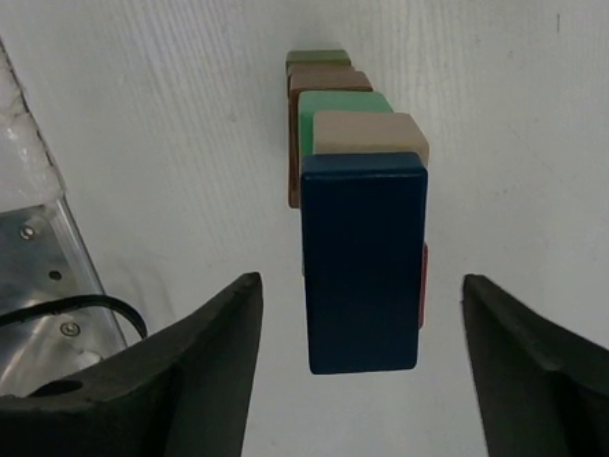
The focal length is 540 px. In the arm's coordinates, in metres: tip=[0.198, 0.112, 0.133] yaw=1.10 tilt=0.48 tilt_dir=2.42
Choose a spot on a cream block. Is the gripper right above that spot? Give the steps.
Cream block: at (371, 135)
Spot straight below the gripper: (369, 272)
Gap right in the picture: about 0.002 m
Gap up in the picture: about 0.037 m
Picture right, in the arm's axes = (cos(yaw), sin(yaw)) = (cos(1.10), sin(1.10)) = (0.454, 0.891)
Picture up, in the arm's axes = (-sin(yaw), cos(yaw)) = (-0.891, 0.454)
Move = gap right * picture right + gap up * picture up = 0.002 * (0.454, 0.891) + 0.037 * (-0.891, 0.454) = (-0.032, 0.019) m
Target = tip + move = (0.198, 0.112) + (-0.032, 0.019) = (0.166, 0.131) m
Length of the move = sqrt((-0.032)^2 + 0.019^2) = 0.037 m
Lined up (within 0.02 m)? 0.037 >= 0.02, so no
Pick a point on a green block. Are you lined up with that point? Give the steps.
Green block: at (343, 103)
Spot straight below the gripper: (369, 272)
Gap right in the picture: about -0.003 m
Gap up in the picture: about 0.038 m
Picture right, in the arm's axes = (cos(yaw), sin(yaw)) = (cos(1.10), sin(1.10)) = (0.454, 0.891)
Picture up, in the arm's axes = (-sin(yaw), cos(yaw)) = (-0.891, 0.454)
Move = gap right * picture right + gap up * picture up = -0.003 * (0.454, 0.891) + 0.038 * (-0.891, 0.454) = (-0.035, 0.015) m
Target = tip + move = (0.198, 0.112) + (-0.035, 0.015) = (0.163, 0.127) m
Length of the move = sqrt((-0.035)^2 + 0.015^2) = 0.038 m
Lined up (within 0.02 m)? 0.038 >= 0.02, so no
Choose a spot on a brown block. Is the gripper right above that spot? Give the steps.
Brown block: at (327, 78)
Spot straight below the gripper: (369, 272)
Gap right in the picture: about -0.007 m
Gap up in the picture: about 0.038 m
Picture right, in the arm's axes = (cos(yaw), sin(yaw)) = (cos(1.10), sin(1.10)) = (0.454, 0.891)
Picture up, in the arm's axes = (-sin(yaw), cos(yaw)) = (-0.891, 0.454)
Move = gap right * picture right + gap up * picture up = -0.007 * (0.454, 0.891) + 0.038 * (-0.891, 0.454) = (-0.037, 0.011) m
Target = tip + move = (0.198, 0.112) + (-0.037, 0.011) = (0.161, 0.123) m
Length of the move = sqrt((-0.037)^2 + 0.011^2) = 0.039 m
Lined up (within 0.02 m)? 0.039 >= 0.02, so no
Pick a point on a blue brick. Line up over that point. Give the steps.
Blue brick: at (364, 240)
Spot straight below the gripper: (369, 272)
Gap right in the picture: about -0.003 m
Gap up in the picture: about 0.017 m
Picture right, in the arm's axes = (cos(yaw), sin(yaw)) = (cos(1.10), sin(1.10)) = (0.454, 0.891)
Picture up, in the arm's axes = (-sin(yaw), cos(yaw)) = (-0.891, 0.454)
Move = gap right * picture right + gap up * picture up = -0.003 * (0.454, 0.891) + 0.017 * (-0.891, 0.454) = (-0.017, 0.005) m
Target = tip + move = (0.198, 0.112) + (-0.017, 0.005) = (0.181, 0.117) m
Length of the move = sqrt((-0.017)^2 + 0.005^2) = 0.018 m
Lined up before the move (within 0.02 m)? 0.018 < 0.02, so yes
